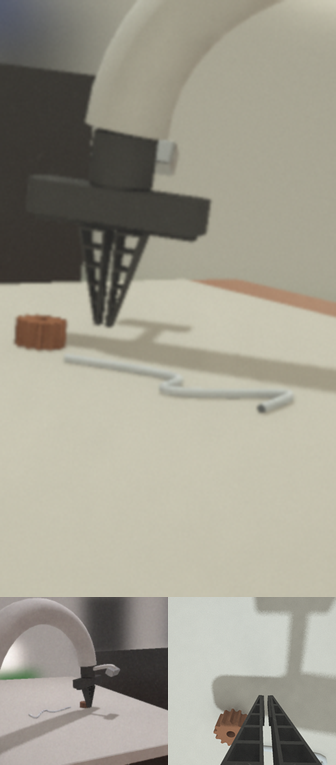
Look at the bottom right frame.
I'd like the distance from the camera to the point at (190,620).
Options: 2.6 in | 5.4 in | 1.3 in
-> 5.4 in
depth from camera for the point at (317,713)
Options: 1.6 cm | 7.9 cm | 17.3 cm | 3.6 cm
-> 17.3 cm
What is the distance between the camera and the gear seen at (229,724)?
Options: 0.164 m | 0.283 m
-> 0.164 m
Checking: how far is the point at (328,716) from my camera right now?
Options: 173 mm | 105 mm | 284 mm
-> 173 mm
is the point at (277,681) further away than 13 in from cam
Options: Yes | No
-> No
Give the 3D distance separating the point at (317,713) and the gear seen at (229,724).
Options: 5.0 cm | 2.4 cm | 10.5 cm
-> 10.5 cm
